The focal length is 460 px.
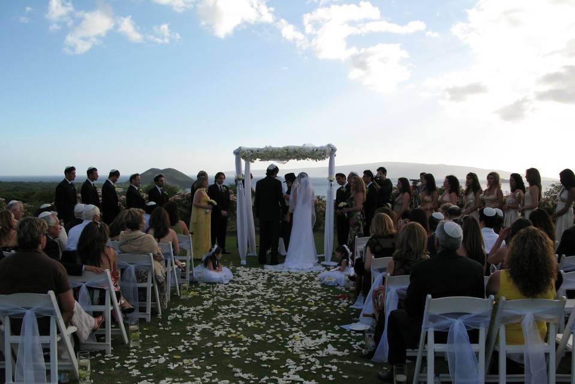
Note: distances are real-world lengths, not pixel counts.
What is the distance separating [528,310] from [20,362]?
13.4 feet

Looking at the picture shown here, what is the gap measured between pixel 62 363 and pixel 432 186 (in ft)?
25.8

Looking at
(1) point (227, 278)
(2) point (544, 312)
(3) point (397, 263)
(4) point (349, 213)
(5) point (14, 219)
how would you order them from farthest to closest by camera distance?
(4) point (349, 213) → (1) point (227, 278) → (5) point (14, 219) → (3) point (397, 263) → (2) point (544, 312)

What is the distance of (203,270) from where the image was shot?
8478 millimetres

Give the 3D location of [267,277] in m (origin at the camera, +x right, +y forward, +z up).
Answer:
(-0.38, 9.01, -1.66)

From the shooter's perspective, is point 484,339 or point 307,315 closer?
point 484,339

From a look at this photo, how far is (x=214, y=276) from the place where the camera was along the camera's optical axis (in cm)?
840

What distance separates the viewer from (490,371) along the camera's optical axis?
416 cm

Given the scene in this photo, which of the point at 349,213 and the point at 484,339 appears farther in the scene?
the point at 349,213

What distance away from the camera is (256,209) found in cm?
1064

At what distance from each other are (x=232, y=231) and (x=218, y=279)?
791cm

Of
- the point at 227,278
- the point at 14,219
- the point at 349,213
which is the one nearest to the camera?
the point at 14,219

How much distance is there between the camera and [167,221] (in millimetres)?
7431

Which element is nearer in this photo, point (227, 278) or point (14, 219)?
point (14, 219)

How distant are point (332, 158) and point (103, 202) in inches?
209

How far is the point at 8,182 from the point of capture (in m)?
34.6

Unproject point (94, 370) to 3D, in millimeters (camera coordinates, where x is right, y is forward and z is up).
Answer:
(-1874, 4513, -1732)

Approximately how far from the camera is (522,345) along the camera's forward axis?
3.76 metres

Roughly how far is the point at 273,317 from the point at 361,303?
134cm

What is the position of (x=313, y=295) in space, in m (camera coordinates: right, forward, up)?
(0.43, 7.59, -1.69)

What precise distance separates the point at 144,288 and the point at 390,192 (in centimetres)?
646

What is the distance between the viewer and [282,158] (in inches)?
430

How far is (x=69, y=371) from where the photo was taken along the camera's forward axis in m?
4.45
